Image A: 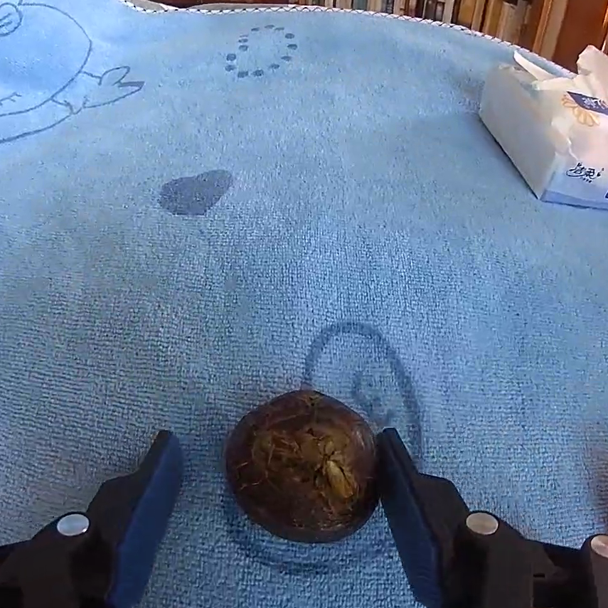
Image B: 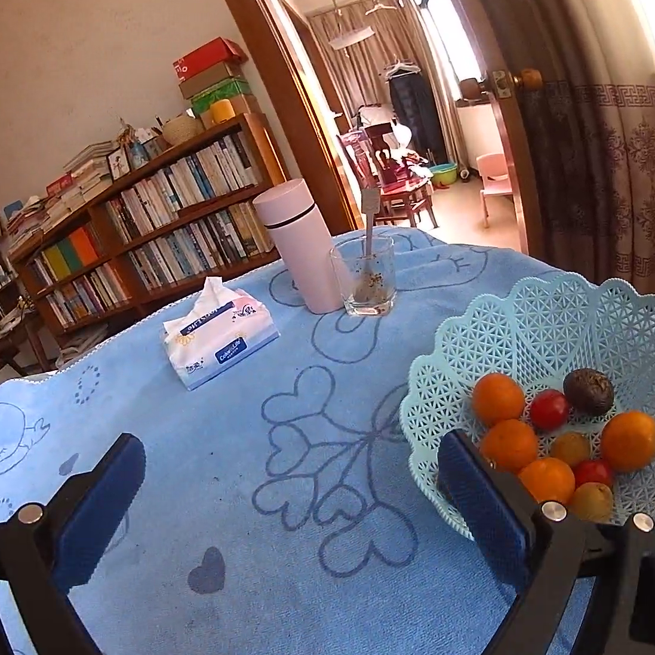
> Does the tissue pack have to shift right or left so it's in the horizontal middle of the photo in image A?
Left.
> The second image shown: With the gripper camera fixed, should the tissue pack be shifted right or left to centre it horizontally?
Right.
